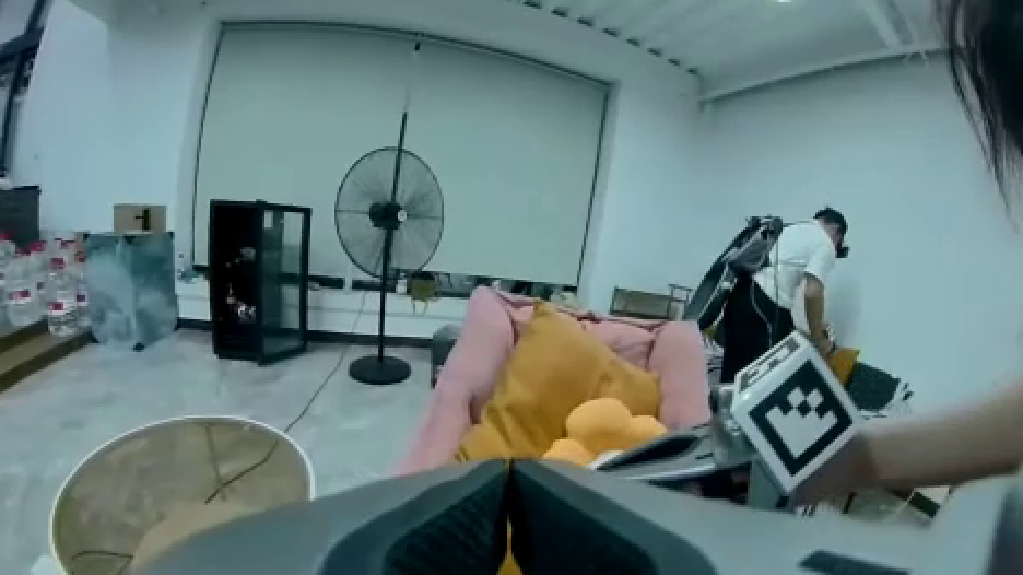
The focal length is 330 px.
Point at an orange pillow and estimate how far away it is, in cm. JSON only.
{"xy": [558, 368], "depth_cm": 67.8}
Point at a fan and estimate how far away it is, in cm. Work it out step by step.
Position in the image: (387, 208)
Opposite edges: (346, 250), (433, 250)
Apparent size = 433 - 346 = 87 px
Physical size: about 53.5 cm
Depth = focal length * physical size / apparent size = 330 * 53.5 / 87 = 202.9 cm
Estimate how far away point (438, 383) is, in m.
0.71
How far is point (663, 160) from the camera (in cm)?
276.0
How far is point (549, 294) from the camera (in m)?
3.08
